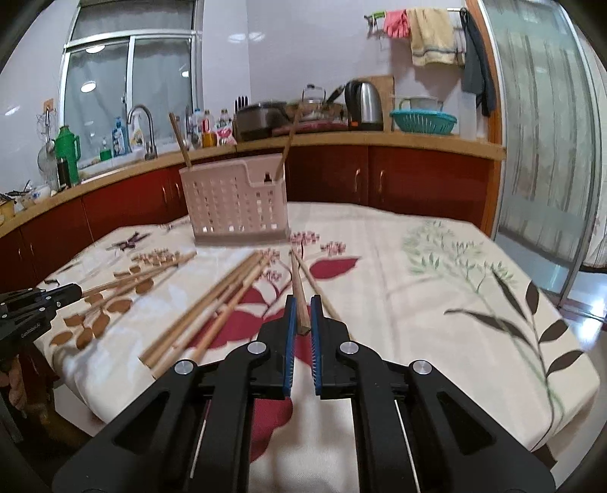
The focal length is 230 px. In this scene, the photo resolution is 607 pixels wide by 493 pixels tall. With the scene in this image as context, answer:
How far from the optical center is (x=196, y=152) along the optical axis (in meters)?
0.942

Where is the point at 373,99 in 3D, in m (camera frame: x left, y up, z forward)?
(-0.270, 0.564, 0.760)

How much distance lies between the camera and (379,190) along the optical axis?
0.707 m

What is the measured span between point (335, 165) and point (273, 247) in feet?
1.620

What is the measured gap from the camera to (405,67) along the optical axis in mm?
874

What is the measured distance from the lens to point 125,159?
107.4 cm

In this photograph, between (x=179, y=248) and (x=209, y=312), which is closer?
(x=209, y=312)

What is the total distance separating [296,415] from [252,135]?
1.300 meters

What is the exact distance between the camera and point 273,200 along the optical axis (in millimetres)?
373

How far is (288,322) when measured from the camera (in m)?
0.097

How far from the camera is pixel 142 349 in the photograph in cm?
18.6

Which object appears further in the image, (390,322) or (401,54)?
(401,54)

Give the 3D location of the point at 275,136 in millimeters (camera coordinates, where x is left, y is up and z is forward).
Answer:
(140, 532, 1063)

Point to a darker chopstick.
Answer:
(298, 288)

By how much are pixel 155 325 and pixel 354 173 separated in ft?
2.287

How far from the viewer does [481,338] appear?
17.1 cm

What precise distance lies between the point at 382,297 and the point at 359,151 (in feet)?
1.875

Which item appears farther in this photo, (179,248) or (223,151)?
(223,151)
